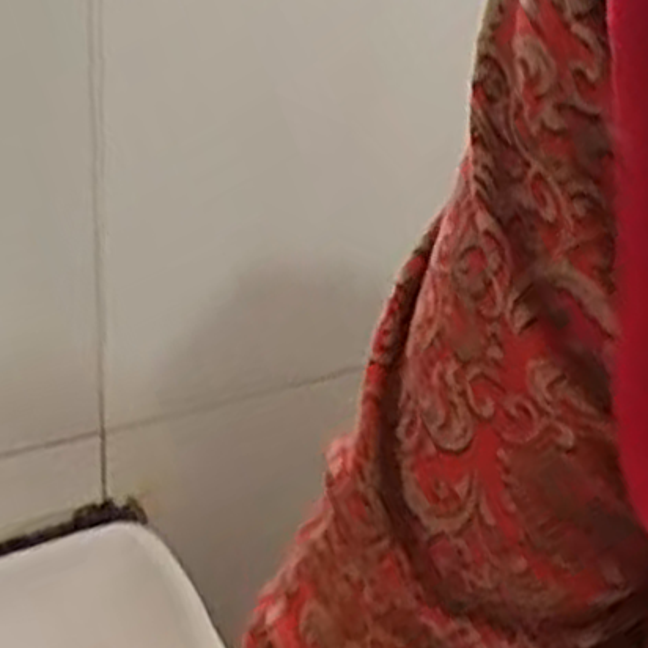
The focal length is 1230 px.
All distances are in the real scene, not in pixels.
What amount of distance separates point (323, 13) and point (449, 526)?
49.2 cm

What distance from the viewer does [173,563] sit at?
29.01 inches

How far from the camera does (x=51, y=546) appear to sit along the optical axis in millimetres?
719

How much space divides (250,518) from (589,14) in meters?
0.58

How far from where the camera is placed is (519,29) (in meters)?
0.27

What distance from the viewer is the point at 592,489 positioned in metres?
0.30

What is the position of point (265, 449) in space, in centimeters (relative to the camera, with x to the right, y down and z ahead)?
(-3.6, 7.8, 77.9)

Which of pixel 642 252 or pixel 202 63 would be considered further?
pixel 202 63

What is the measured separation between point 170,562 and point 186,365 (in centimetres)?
11.5

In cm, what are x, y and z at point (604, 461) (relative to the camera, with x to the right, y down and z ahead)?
(6.6, 3.2, 29.0)

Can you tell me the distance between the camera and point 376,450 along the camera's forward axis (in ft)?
1.11

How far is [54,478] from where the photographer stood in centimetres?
71.3

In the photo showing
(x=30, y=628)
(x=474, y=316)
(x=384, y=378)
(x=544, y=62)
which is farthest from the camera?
(x=30, y=628)

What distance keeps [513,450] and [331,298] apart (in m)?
0.50

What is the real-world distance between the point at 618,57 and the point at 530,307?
0.245ft

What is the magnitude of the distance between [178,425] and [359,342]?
0.450ft

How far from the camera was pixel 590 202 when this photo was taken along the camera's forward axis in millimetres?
262

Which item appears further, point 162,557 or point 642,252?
point 162,557

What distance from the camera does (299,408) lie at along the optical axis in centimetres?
78.3

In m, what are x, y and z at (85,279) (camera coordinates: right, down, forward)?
(-0.128, -0.024, 0.667)

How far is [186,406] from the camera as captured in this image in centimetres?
73.9

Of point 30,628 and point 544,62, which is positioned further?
point 30,628

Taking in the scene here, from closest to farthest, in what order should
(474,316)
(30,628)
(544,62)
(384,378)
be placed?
(544,62), (474,316), (384,378), (30,628)
